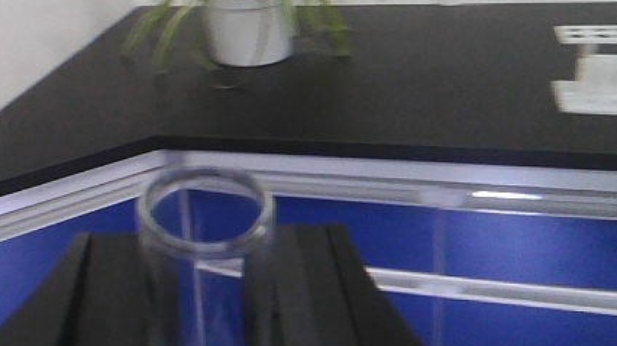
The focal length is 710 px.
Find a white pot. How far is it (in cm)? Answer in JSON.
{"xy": [248, 31], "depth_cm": 121.0}
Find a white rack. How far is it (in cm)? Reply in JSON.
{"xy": [616, 83], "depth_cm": 99.4}
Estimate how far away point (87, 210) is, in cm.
101.1
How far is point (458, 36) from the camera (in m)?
1.31
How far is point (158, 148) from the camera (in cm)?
101.8
